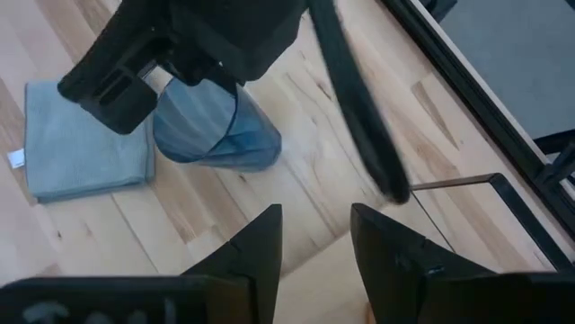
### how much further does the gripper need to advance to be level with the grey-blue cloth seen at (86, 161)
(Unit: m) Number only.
0.236

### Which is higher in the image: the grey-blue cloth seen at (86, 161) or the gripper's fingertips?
the grey-blue cloth seen at (86, 161)

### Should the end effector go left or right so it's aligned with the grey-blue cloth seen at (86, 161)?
left

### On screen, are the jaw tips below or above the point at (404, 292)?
above

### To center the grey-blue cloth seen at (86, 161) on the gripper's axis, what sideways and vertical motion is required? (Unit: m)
0.258 to the left / 0.067 down

